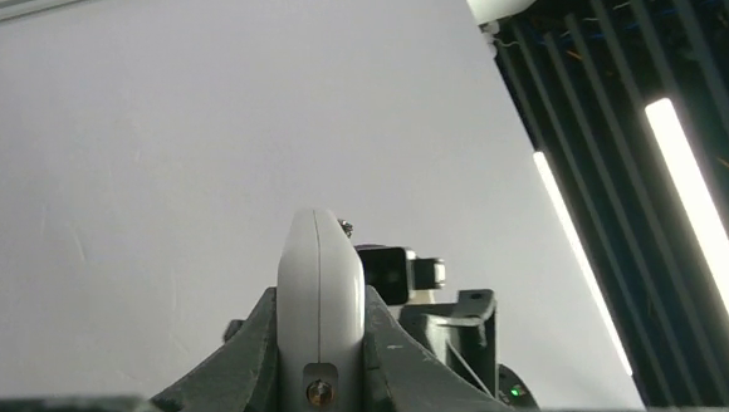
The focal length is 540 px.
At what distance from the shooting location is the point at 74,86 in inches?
30.88

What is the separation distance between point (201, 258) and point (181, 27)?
36.5cm

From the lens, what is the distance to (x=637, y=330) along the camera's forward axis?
2.47 metres

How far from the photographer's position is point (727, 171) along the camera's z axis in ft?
6.61

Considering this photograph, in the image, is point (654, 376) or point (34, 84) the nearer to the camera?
point (34, 84)

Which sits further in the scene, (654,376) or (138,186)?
(654,376)

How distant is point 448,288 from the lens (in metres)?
0.90

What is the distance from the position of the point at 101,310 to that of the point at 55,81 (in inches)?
13.60

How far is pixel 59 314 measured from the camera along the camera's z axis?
0.72 metres

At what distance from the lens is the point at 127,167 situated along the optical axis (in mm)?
786

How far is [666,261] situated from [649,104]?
62.6cm

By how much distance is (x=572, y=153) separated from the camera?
2421 mm

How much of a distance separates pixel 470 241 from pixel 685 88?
1.52m

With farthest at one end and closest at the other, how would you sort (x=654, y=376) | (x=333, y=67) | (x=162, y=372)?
(x=654, y=376)
(x=333, y=67)
(x=162, y=372)

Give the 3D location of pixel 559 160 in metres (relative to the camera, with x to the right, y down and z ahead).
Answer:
(0.873, -0.203, 2.517)

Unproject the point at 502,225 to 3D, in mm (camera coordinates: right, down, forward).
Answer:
(232, 34, 945)

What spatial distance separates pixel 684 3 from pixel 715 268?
937 millimetres

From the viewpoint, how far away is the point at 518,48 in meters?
2.47

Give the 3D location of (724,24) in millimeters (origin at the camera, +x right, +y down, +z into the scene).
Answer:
(1216, -614, 1942)

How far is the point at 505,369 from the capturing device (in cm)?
37.8

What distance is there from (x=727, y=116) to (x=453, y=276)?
153.8 centimetres

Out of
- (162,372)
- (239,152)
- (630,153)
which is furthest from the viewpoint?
(630,153)

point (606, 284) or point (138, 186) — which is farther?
point (606, 284)
